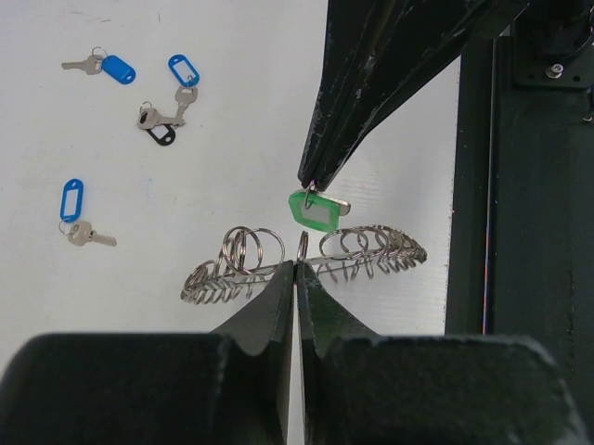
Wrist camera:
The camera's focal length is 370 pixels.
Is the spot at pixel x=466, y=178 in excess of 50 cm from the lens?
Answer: no
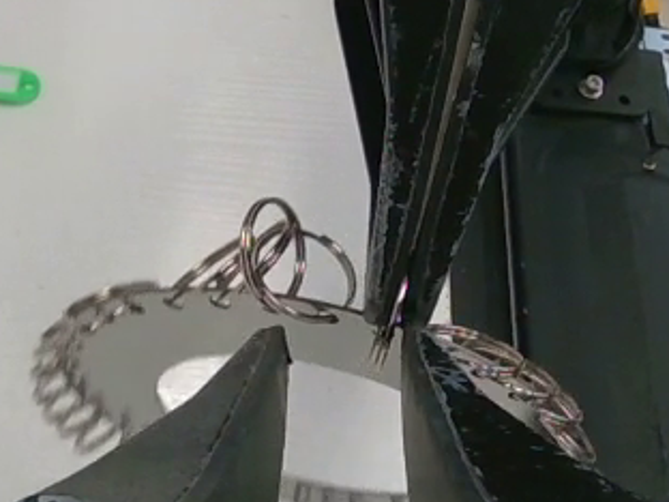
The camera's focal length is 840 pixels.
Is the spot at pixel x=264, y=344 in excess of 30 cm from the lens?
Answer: no
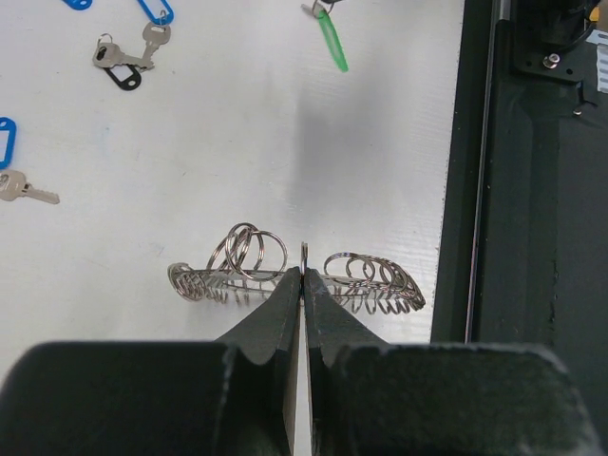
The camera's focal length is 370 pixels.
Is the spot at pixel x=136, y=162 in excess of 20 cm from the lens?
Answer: yes
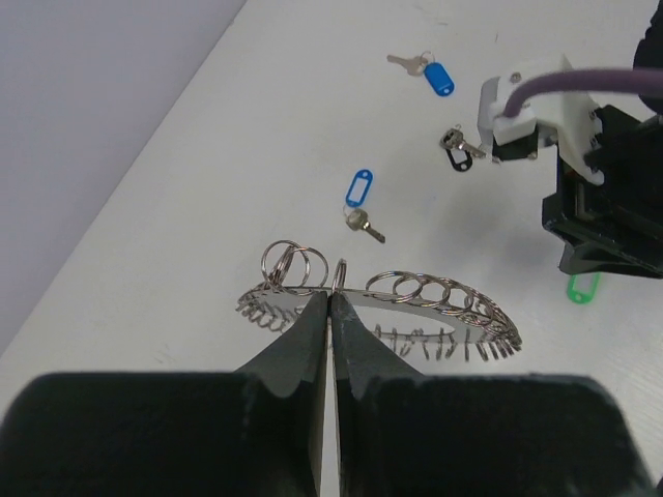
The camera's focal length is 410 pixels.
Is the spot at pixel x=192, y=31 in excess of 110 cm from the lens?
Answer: no
